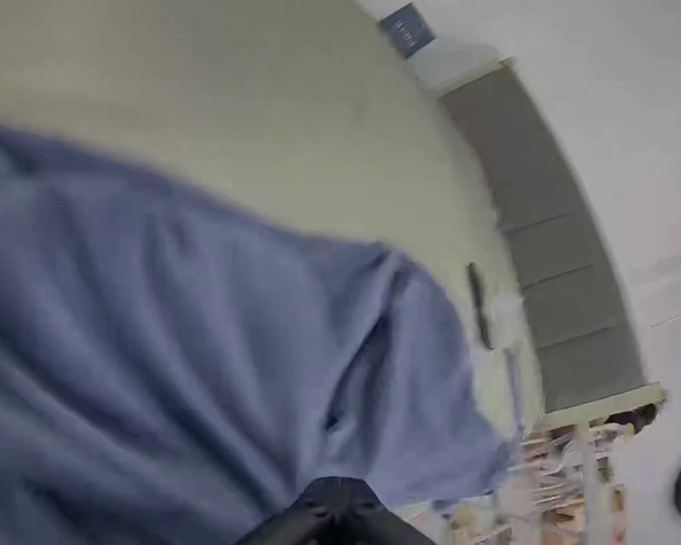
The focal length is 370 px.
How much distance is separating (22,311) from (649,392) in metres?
1.035

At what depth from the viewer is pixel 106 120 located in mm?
125

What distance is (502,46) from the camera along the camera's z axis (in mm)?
1124

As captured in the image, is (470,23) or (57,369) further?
(470,23)

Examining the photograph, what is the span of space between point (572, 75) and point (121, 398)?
1780 mm

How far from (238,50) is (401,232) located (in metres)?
0.226

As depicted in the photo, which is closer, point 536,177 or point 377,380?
point 377,380

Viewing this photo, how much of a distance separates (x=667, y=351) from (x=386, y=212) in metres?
5.156

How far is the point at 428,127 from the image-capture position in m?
0.735

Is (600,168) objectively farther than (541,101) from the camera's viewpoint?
Yes

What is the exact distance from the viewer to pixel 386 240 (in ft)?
1.073

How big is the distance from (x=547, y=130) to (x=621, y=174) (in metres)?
1.459

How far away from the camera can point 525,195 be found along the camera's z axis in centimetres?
94.6

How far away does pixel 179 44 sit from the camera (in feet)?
0.580

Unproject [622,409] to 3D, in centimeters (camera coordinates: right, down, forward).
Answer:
(67.5, 29.9, 65.6)

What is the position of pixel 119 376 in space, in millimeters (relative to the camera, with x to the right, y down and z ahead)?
(-90, 39, 127)

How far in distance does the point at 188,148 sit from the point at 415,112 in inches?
24.63

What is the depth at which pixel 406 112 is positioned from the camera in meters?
0.621

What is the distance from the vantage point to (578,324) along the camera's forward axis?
2.545 feet

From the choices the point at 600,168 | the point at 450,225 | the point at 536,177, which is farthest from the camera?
the point at 600,168

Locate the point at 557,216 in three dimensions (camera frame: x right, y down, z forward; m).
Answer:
(0.583, -0.169, 0.882)

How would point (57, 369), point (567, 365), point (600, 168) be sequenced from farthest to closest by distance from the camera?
1. point (600, 168)
2. point (567, 365)
3. point (57, 369)

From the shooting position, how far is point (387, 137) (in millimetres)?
448
